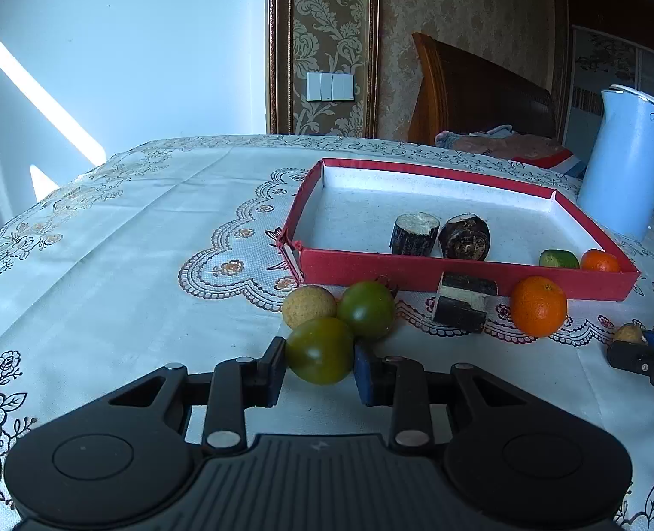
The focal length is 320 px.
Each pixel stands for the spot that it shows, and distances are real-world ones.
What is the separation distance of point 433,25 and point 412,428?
1.50 meters

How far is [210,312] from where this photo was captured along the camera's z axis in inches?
7.63

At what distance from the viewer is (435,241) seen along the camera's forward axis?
0.23 meters

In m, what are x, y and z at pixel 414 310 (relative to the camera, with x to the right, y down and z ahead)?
(0.057, 0.029, 0.202)

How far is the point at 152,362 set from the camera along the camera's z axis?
0.15 metres

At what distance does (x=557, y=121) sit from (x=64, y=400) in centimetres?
348.0

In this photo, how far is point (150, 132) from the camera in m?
0.72

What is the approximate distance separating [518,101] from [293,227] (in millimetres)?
2000

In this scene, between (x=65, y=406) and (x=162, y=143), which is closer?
(x=65, y=406)

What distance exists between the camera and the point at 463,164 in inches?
20.21

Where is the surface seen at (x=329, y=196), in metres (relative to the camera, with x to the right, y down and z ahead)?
(0.002, -0.074, 0.343)

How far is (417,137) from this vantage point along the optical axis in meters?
1.19

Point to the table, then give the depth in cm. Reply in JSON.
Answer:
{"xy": [150, 248], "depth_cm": 25.3}

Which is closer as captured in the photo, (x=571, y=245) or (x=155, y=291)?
(x=155, y=291)

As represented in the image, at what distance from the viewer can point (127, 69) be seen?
592mm

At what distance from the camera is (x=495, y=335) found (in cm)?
18.4

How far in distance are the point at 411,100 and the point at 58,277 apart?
131.0cm

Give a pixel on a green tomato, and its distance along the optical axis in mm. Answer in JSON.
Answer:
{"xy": [320, 350], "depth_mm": 135}

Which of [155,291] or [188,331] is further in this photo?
[155,291]
